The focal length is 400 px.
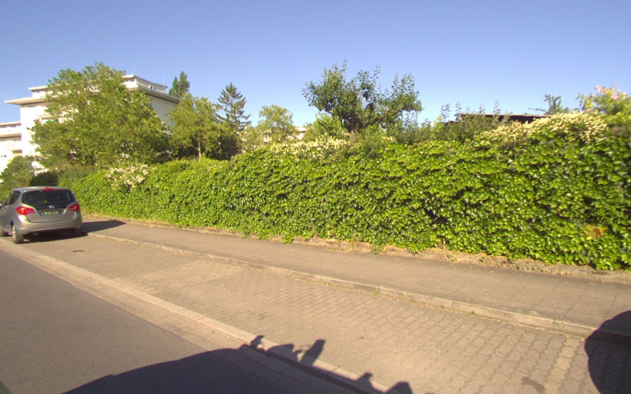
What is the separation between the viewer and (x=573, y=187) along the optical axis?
5373 millimetres

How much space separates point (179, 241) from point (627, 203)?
8488mm

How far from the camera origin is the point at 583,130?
5.50 m

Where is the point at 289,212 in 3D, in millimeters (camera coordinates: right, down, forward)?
(-591, 335, 9183)

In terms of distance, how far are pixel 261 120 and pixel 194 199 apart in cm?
5659

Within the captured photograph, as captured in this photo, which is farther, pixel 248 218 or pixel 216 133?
pixel 216 133

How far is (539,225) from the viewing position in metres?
5.82

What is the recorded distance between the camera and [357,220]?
309 inches

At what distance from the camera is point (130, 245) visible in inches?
392

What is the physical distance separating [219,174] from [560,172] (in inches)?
310

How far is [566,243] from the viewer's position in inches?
219

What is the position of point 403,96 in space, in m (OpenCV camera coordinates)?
(2.19, -2.44, 9.94)

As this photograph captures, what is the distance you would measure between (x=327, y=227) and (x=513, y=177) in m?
3.82

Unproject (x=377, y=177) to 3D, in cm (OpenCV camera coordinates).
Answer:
(110, -35, 720)

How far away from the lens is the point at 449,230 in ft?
22.0

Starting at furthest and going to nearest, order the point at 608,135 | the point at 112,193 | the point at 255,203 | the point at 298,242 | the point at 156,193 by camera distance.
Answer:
1. the point at 112,193
2. the point at 156,193
3. the point at 255,203
4. the point at 298,242
5. the point at 608,135

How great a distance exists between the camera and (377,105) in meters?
9.29

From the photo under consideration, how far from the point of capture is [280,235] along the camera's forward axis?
9.24 metres

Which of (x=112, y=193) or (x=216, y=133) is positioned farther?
(x=216, y=133)

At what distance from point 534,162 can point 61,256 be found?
948 cm

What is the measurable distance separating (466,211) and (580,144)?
177 cm

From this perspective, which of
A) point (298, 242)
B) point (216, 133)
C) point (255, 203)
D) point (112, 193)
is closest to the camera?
point (298, 242)

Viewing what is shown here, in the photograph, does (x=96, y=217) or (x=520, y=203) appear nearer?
(x=520, y=203)
